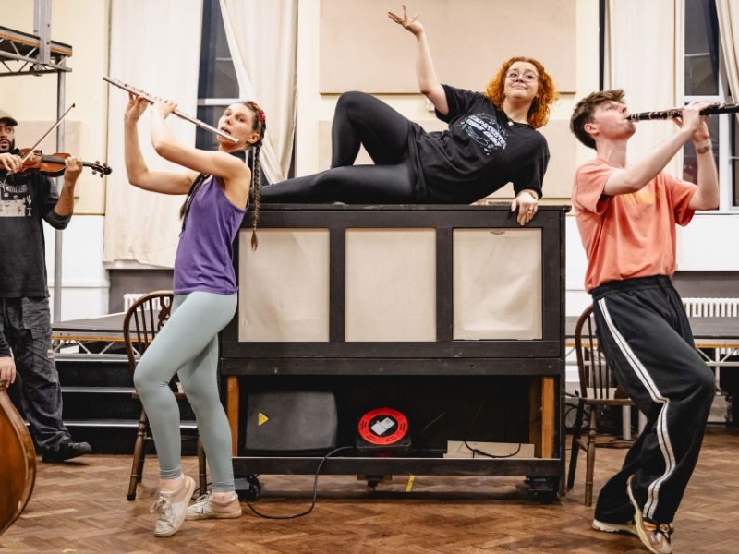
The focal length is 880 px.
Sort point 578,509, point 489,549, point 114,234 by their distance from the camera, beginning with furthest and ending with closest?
point 114,234
point 578,509
point 489,549

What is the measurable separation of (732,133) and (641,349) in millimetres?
5616

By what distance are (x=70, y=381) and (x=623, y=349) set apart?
119 inches

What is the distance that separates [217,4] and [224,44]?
346 millimetres

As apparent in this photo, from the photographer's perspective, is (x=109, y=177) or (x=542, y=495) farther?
(x=109, y=177)

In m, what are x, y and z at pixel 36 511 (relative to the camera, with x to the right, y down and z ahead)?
(-1.18, 0.83, 3.12)

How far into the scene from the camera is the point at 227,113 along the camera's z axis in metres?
3.01

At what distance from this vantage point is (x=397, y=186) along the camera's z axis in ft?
10.8

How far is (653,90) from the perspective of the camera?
704 centimetres

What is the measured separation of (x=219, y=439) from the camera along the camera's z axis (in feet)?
9.68

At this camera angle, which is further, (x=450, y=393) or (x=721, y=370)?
(x=721, y=370)

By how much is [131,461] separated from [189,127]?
3816 millimetres

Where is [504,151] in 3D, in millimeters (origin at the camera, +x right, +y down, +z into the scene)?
(497, -460, 3216)

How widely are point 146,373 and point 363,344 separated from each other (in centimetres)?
82

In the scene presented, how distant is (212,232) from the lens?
288 centimetres

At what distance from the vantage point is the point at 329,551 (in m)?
2.59

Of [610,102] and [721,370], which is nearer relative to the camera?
[610,102]

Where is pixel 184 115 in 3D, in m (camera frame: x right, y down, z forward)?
(-0.61, -0.53, 2.90)

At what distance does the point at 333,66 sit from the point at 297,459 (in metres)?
4.60

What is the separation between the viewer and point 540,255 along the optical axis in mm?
3221

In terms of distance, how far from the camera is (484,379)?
3500 millimetres

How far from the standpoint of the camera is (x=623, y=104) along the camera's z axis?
282 centimetres

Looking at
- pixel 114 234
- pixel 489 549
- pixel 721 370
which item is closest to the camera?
pixel 489 549
